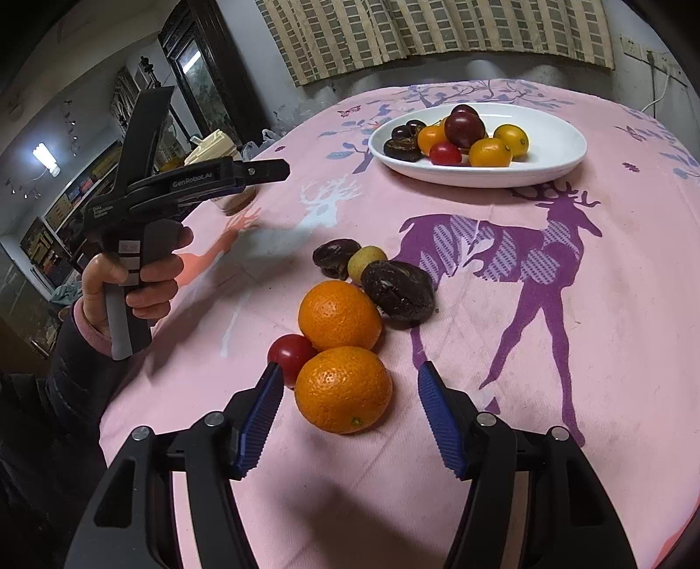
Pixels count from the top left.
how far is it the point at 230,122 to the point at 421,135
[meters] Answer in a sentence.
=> That's roughly 1.625 metres.
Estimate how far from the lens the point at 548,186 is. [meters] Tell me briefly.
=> Around 0.182 metres.
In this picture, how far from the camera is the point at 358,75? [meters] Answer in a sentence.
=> The depth is 0.943 metres.
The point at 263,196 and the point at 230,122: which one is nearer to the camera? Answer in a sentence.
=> The closer one is the point at 263,196.
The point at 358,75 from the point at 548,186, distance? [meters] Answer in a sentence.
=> It's about 1.214 metres.
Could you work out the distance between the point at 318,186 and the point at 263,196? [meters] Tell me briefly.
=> Roughly 0.091 metres.
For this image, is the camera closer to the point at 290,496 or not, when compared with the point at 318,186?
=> Yes
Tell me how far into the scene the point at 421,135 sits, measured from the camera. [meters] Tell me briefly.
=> 0.242 metres.
